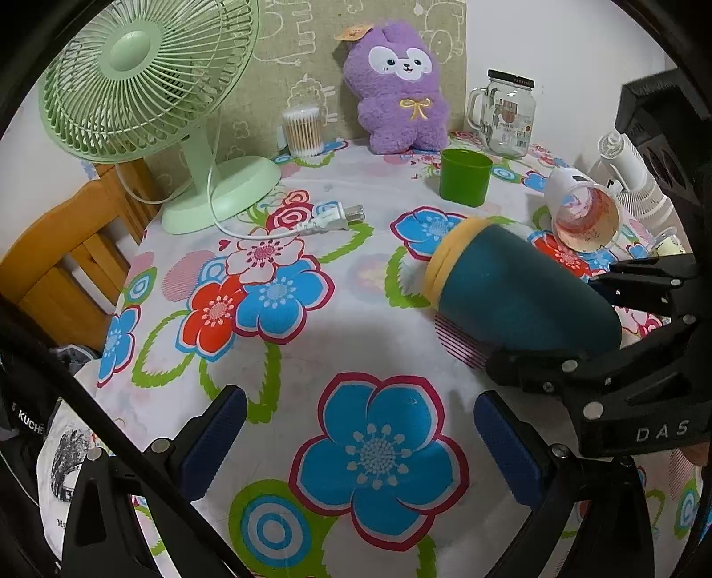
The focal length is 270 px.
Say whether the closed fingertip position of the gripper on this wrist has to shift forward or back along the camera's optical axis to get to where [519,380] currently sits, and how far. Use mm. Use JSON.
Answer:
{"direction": "back", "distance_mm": 21}

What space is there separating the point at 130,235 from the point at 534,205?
2.079ft

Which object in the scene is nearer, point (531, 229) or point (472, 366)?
point (472, 366)

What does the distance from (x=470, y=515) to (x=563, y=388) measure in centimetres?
7.6

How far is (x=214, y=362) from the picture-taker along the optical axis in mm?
159

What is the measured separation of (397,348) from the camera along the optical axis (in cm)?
15.7

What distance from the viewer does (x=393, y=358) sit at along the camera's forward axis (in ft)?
0.504

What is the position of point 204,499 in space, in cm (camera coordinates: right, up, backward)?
(-8.5, -10.4, -10.6)

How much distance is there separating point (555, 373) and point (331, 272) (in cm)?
15.8

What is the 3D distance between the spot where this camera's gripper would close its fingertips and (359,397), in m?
0.016

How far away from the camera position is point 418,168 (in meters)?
0.302

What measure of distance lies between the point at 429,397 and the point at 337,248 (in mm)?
135

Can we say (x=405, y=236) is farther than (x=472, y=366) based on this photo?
Yes

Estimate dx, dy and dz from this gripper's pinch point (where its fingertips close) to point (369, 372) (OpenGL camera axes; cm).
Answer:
(0.6, 0.0, -1.9)

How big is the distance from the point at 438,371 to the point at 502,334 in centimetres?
4.3

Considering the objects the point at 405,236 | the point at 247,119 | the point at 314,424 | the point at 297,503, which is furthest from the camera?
the point at 247,119

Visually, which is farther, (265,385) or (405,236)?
(405,236)

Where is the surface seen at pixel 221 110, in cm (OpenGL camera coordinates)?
(-20.6, 29.9, -29.0)

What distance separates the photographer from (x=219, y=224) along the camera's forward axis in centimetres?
25.3

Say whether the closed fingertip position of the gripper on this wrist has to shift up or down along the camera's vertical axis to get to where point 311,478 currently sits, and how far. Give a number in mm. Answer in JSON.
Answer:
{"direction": "down", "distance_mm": 49}

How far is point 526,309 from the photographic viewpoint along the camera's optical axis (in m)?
0.109

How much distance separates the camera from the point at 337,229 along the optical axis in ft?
0.757

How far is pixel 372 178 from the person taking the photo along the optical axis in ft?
0.951

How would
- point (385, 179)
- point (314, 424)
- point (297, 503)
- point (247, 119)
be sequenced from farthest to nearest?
point (247, 119) → point (385, 179) → point (314, 424) → point (297, 503)

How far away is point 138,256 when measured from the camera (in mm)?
250

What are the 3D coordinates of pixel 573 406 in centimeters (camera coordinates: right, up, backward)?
(7.4, -3.3, -6.9)

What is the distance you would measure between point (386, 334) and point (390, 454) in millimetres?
71
